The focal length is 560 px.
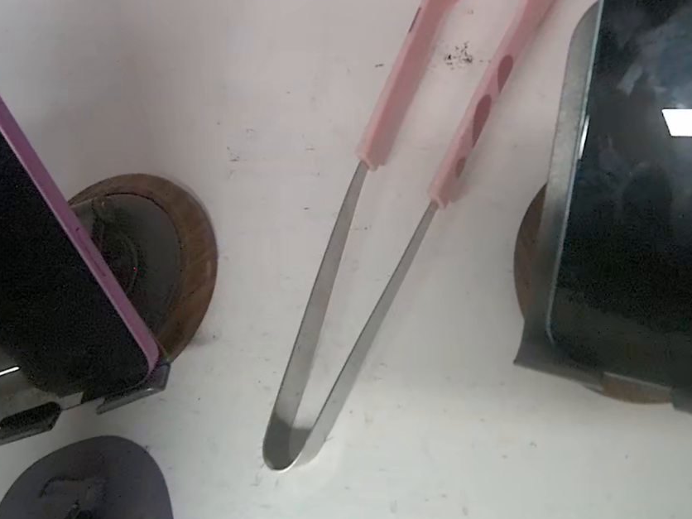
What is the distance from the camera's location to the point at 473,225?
0.746 feet

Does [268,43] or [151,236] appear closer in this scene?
[151,236]

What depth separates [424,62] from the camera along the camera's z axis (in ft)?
0.80

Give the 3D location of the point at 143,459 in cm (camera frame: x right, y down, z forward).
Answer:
(-7.8, 7.5, 24.8)

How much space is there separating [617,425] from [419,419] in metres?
0.07

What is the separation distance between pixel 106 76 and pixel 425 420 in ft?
0.76

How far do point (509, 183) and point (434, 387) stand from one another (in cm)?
8.4

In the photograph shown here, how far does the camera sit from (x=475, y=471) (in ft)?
0.67

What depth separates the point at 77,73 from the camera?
0.32 metres

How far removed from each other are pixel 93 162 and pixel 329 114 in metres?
0.12

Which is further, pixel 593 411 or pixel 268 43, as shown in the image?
pixel 268 43

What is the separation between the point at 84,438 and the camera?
26.1 cm

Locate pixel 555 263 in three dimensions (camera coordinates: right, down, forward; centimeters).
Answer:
(5.9, 0.1, 14.8)

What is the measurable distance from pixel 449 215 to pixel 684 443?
118mm

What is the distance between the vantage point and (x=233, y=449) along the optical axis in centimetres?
23.8

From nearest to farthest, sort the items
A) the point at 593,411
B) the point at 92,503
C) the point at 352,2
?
the point at 593,411 → the point at 92,503 → the point at 352,2

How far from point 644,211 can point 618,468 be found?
0.10 meters

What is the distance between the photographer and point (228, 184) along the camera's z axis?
0.27 meters

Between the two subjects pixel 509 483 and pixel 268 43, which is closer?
pixel 509 483

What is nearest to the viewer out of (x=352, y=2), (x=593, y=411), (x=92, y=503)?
(x=593, y=411)

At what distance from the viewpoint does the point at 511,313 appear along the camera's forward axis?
0.21m

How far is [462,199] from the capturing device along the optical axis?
0.760 ft

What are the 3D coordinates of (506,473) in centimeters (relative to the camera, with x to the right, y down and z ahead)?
(6.0, 7.3, 20.1)
